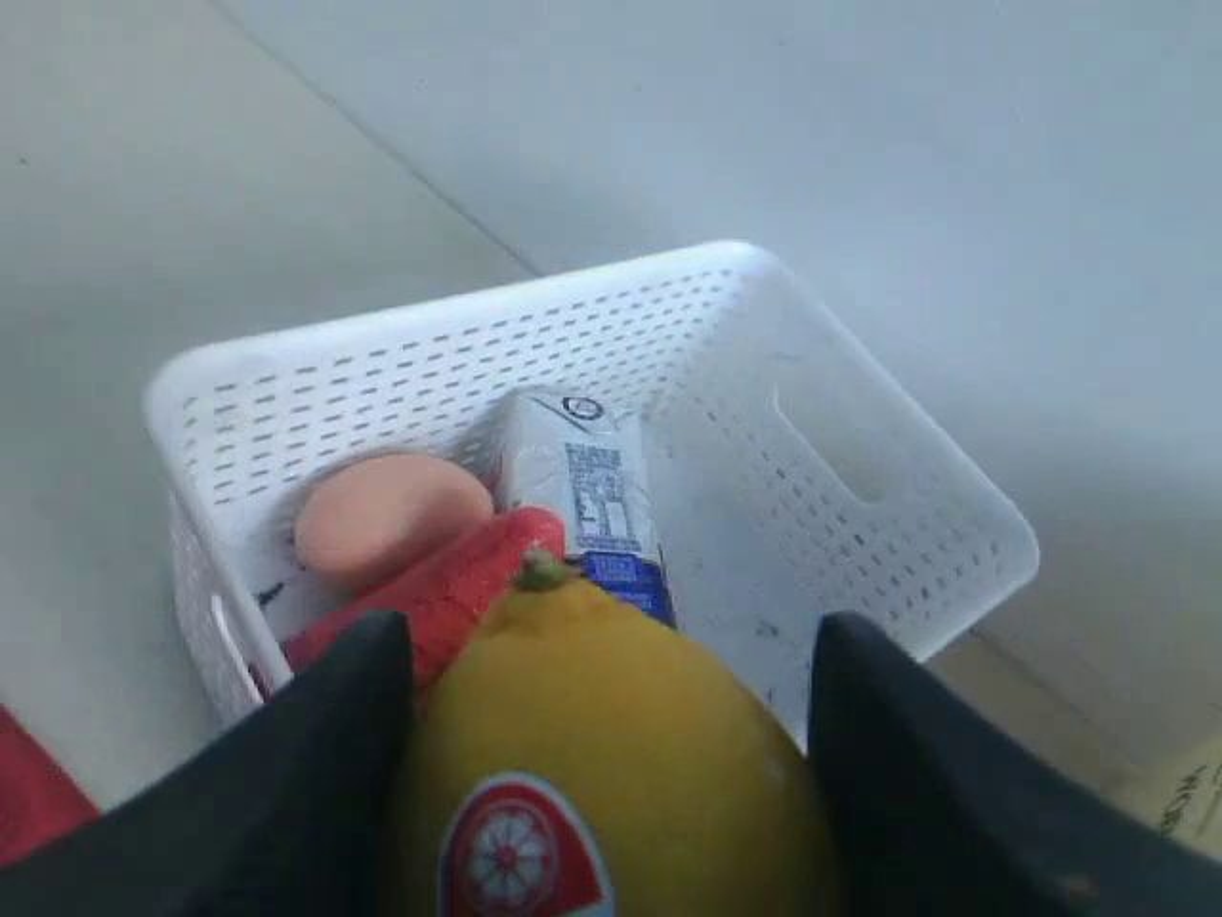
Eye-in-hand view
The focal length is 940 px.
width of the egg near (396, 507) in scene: 3 cm
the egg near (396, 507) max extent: 5 cm
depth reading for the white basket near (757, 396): 34 cm
